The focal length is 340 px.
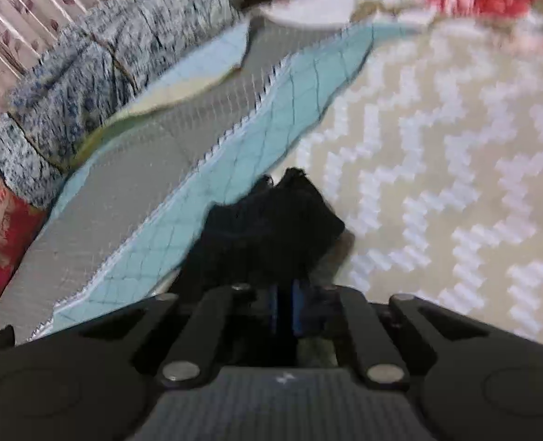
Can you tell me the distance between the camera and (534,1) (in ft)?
0.553

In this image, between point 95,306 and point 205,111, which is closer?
point 95,306

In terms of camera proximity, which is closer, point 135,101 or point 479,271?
point 479,271

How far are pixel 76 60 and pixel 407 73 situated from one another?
0.587 m

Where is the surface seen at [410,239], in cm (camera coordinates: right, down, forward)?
(5.6, 0.8, 13.1)

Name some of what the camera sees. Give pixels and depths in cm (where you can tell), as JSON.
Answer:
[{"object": "bedspread", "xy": [500, 193], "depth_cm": 11.5}, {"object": "black pants", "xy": [272, 230]}]

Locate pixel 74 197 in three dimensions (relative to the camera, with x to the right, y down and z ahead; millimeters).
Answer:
(-281, -27, 436)

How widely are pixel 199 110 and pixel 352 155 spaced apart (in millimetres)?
218

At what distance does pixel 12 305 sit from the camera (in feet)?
1.195

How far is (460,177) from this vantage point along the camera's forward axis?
0.130 metres

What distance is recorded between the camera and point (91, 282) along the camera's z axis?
27.8 cm

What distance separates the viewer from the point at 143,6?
1.607 feet

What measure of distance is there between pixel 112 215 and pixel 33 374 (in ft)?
0.999

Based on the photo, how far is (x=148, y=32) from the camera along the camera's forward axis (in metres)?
0.475

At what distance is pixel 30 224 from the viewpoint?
499 millimetres

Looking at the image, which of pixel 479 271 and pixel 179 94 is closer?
pixel 479 271

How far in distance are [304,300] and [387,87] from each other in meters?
0.149

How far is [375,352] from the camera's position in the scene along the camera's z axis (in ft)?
0.209
